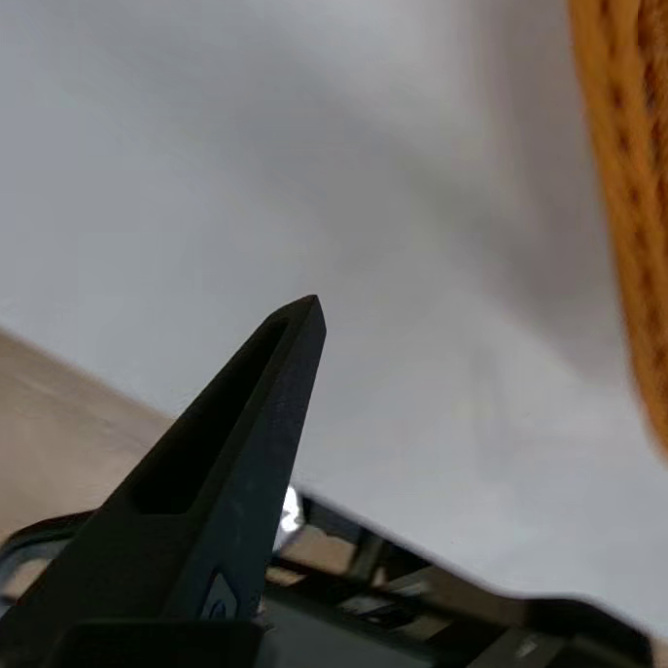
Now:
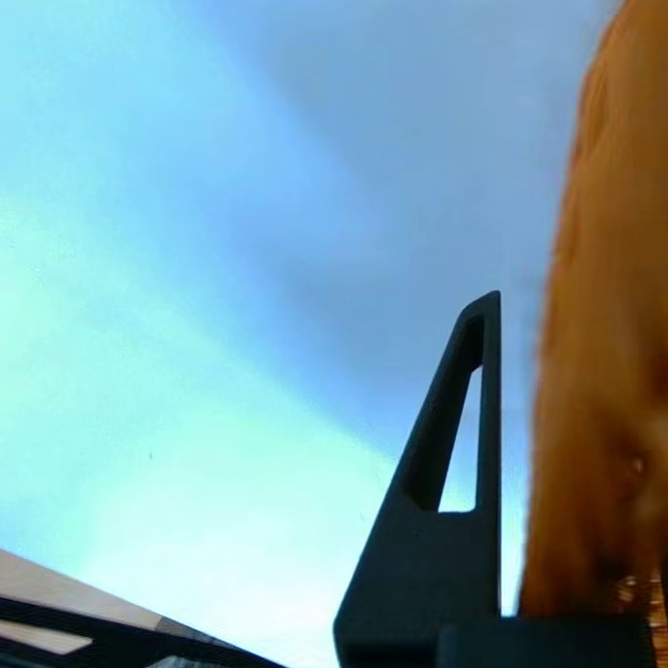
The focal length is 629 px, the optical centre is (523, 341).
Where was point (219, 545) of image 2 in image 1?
[418, 458]
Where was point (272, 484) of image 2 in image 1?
[461, 396]
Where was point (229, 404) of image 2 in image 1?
[436, 326]
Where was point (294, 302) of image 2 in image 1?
[486, 238]
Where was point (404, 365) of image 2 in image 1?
[560, 282]
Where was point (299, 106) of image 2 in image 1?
[497, 91]
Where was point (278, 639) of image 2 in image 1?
[457, 550]
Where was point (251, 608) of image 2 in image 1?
[437, 519]
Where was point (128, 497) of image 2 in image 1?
[356, 416]
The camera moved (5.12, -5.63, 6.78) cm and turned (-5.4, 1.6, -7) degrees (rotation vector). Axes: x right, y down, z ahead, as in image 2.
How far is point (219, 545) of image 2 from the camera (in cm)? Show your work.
Same point in image 1: (418, 458)
Lens distortion: small
Corrected for the turn = (418, 458) rotated by (5.4, -1.6, 7) degrees = (391, 384)
Shift in x = 391 - 219 = 172 px
Pixels from centre = 391 - 523 = -132 px
Depth = (focal length * move right - pixels from centre * move ahead) / shift = (629 * 5.12 - (-132) * 6.78) / 172 = (3220.48 - (-894.96)) / 172 = 4115.44 / 172 = 23.9 cm
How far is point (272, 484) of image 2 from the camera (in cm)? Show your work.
Same point in image 1: (461, 396)
Lens distortion: small
Corrected for the turn = (461, 396) rotated by (5.4, -1.6, 7) degrees = (441, 328)
Shift in x = 441 - 272 = 169 px
Pixels from centre = 441 - 523 = -82 px
Depth = (focal length * move right - pixels from centre * move ahead) / shift = (629 * 5.12 - (-82) * 6.78) / 169 = (3220.48 - (-555.96)) / 169 = 3776.44 / 169 = 22.3 cm
